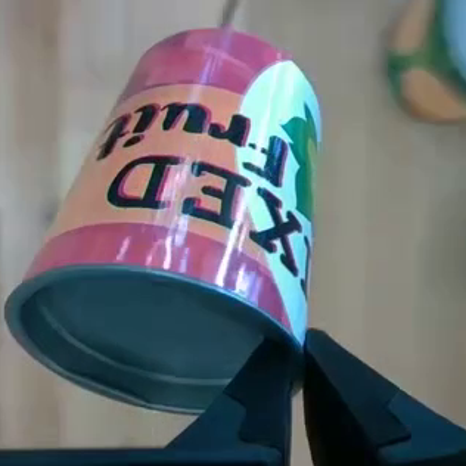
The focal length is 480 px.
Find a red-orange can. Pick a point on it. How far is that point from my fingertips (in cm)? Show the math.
Where the fingertips would meet: at (295, 353), depth ≈ 11.0 cm
Red-orange can: at (103, 301), depth ≈ 11.6 cm
Ahead = object depth - fingertip depth = 11.6 - 11.0 = 0.6 cm
Right of the fingertips ≈ -4.6 cm
Down from the fingertips ≈ -1.1 cm
Straight-line distance = sqrt(ahead^2 + right^2 + down^2) = sqrt(0.6^2 + (-4.6)^2 + (-1.1)^2) = 4.8 cm
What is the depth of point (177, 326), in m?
0.12
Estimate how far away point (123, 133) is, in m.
0.11
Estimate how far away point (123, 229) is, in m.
0.09
